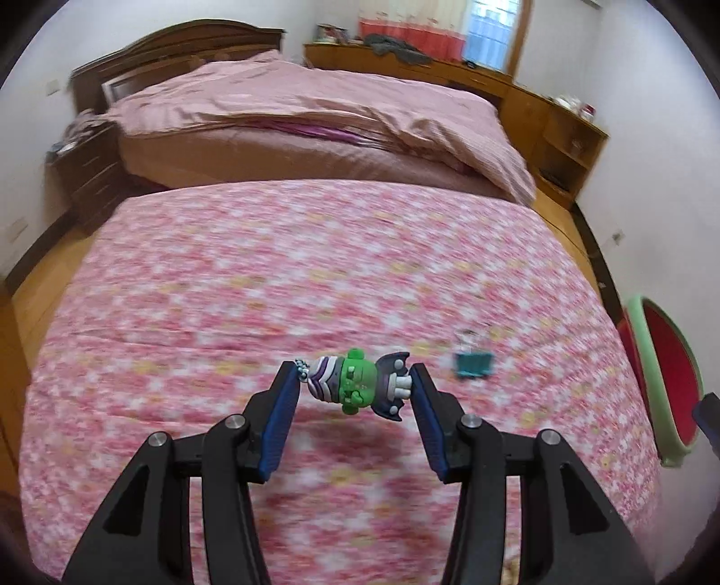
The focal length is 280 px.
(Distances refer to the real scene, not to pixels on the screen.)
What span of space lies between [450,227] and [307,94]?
81.9 cm

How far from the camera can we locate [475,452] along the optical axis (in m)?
0.064

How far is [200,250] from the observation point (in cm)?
20.4

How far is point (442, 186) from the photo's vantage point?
621 mm

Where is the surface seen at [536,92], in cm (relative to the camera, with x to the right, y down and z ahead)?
(192.5, -220.2, 185.0)

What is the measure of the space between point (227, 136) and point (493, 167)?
80.8 centimetres

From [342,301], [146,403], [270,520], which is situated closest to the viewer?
[270,520]

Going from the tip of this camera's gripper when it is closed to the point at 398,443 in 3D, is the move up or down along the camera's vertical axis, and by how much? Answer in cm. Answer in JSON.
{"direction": "down", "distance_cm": 4.2}

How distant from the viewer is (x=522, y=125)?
75.93 inches

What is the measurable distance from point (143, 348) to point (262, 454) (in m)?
0.139

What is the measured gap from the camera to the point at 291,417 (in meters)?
0.100

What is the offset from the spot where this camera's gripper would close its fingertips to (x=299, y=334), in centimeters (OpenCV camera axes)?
(-3.5, -1.2, 3.6)

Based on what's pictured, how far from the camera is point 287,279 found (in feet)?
0.636

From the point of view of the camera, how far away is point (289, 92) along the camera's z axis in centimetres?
90.1

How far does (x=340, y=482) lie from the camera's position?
4.53 inches

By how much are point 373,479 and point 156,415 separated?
12.6cm

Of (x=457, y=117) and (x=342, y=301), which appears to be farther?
(x=457, y=117)

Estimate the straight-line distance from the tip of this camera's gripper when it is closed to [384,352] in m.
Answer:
0.039

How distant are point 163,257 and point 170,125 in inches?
42.28

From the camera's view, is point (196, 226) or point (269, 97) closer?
point (196, 226)

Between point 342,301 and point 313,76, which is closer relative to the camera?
point 342,301

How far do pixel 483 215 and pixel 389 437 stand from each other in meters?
0.261

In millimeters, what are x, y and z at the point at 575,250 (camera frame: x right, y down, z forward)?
(1439, -312, 1378)

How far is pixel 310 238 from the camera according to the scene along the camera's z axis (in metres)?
0.225

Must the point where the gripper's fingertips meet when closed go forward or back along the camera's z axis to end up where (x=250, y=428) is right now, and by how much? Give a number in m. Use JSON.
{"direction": "back", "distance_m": 0.057}

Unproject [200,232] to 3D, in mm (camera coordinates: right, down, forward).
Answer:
(-142, -59, 218)

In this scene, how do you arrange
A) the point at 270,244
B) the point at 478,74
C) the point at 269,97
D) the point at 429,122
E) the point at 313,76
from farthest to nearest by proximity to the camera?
the point at 478,74 → the point at 313,76 → the point at 269,97 → the point at 429,122 → the point at 270,244
